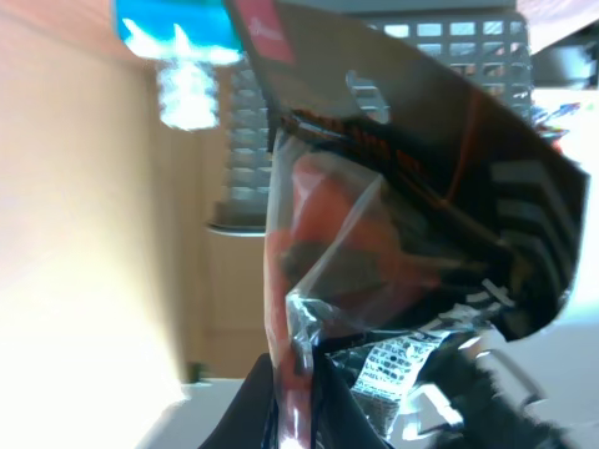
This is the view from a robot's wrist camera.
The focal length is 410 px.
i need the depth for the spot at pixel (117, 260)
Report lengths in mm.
It's about 791 millimetres away.
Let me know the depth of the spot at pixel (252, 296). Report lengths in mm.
I'd estimate 1048 millimetres.
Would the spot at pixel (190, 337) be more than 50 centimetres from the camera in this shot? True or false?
true
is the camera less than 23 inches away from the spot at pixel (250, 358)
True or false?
false
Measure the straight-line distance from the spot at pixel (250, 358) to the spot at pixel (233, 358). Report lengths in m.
Around 0.045 metres, point to point.
